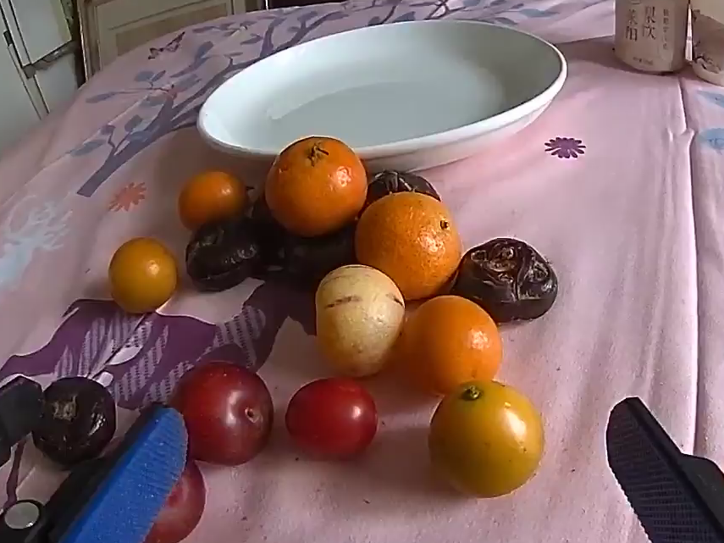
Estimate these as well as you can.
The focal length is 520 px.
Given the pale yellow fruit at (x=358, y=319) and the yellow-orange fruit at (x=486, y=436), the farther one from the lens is the pale yellow fruit.
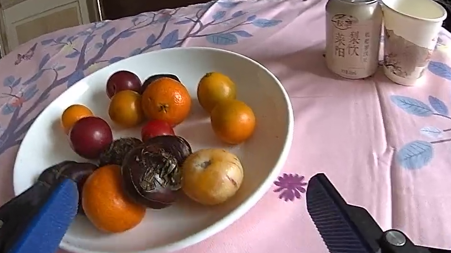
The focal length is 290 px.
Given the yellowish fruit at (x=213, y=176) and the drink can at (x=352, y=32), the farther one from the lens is the drink can.
